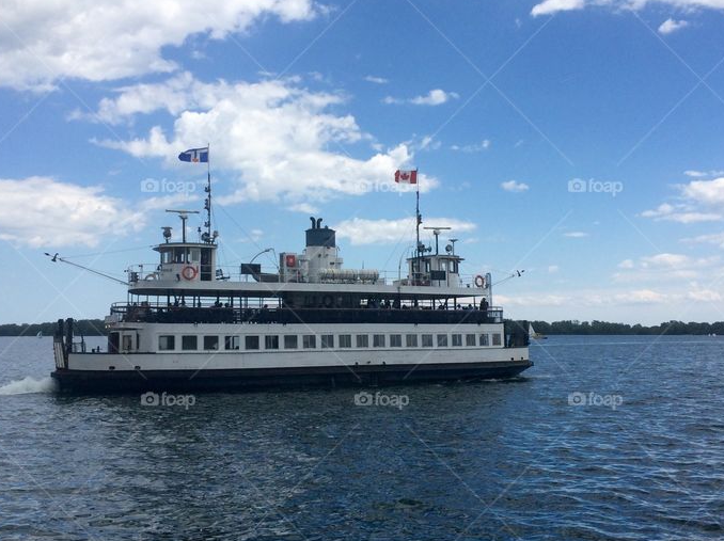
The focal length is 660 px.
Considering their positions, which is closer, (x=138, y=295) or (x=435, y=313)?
(x=138, y=295)

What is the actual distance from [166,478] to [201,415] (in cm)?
1274

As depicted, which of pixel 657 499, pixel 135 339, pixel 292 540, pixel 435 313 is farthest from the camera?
pixel 435 313

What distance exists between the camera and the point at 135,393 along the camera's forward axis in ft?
134

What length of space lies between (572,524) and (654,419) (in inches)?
829

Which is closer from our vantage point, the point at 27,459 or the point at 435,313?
the point at 27,459

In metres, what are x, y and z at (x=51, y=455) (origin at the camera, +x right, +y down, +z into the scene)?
(-11.60, 6.93, 24.76)

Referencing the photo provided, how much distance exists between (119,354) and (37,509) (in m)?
22.9

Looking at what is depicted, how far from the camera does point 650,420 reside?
35.2 meters

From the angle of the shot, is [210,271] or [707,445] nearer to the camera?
[707,445]

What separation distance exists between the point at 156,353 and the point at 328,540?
27.8 meters

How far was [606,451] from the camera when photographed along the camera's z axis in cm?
2656

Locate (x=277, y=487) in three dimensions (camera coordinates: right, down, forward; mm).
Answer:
(-2614, 6683, 20412)

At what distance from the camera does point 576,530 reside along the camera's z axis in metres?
16.7

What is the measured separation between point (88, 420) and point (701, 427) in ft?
98.9

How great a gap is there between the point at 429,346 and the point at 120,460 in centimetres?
2942

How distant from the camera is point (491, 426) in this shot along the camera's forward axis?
32.0 m

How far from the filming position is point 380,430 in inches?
1185

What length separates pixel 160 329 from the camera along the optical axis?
41.4 m

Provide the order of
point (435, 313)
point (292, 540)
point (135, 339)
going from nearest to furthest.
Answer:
point (292, 540) → point (135, 339) → point (435, 313)

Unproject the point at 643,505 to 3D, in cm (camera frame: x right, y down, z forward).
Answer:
(803, 672, 1898)

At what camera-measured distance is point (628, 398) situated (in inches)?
1848

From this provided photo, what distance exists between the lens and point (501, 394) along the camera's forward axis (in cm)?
4518
